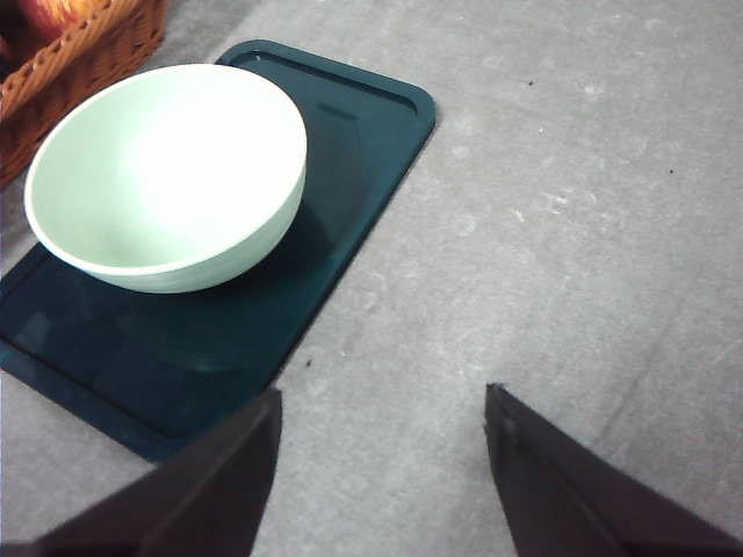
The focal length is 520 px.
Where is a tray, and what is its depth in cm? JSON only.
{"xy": [151, 368], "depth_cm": 26.0}
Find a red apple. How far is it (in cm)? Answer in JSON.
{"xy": [48, 20], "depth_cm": 32.2}
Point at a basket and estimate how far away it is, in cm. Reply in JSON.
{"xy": [105, 46], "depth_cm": 33.2}
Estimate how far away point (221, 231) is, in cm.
29.6
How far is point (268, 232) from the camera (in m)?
0.24
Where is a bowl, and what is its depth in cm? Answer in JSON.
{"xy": [164, 186], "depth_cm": 30.1}
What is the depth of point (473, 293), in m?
0.28
